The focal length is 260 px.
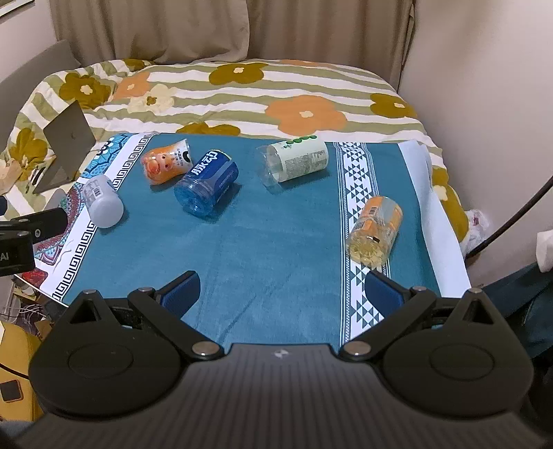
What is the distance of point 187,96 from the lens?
97.9 cm

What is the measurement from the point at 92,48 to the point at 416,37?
1948 mm

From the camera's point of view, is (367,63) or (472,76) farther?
(367,63)

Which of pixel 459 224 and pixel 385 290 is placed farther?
pixel 459 224

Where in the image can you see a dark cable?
[513, 219]

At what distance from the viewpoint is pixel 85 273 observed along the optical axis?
0.303 meters

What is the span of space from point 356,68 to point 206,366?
4.981 feet

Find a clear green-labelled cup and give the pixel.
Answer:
(297,161)

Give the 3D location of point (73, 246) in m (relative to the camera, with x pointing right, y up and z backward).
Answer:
(-0.347, -0.054, -0.326)

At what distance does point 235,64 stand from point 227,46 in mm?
204

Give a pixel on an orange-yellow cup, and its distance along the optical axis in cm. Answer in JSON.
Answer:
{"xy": [376, 230], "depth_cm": 29.9}

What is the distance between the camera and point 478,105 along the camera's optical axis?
649mm

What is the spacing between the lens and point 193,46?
3.968 feet

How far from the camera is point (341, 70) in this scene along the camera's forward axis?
1.154m

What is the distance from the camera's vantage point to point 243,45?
111.6 centimetres

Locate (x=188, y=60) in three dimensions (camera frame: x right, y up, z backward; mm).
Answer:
(-552, 929, -1285)

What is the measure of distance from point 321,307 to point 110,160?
49.7 cm

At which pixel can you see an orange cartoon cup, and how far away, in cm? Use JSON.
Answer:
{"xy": [168, 161], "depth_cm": 38.0}

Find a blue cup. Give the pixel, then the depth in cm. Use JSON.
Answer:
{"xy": [207, 182], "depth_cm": 34.2}

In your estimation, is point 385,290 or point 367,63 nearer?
point 385,290

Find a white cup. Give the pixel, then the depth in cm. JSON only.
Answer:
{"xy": [101, 200], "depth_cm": 31.6}

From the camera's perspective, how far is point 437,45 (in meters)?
0.812

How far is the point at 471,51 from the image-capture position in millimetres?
605
